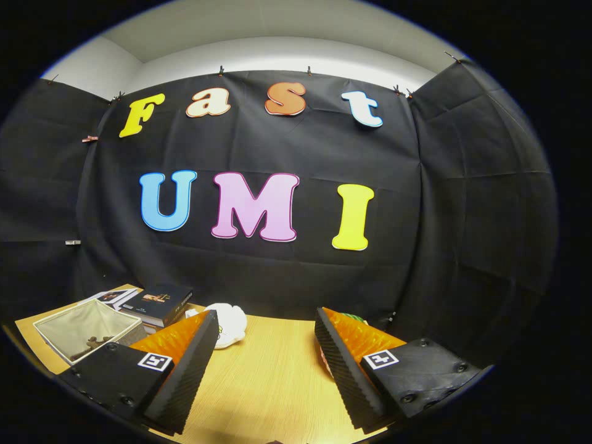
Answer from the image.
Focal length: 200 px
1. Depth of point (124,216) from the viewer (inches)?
30.6 in
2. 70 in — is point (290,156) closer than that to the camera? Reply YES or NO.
YES
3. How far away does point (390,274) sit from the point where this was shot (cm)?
89.2 cm
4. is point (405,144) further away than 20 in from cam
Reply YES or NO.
YES
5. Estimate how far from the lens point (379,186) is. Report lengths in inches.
34.5 in
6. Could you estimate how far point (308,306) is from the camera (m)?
0.850 m
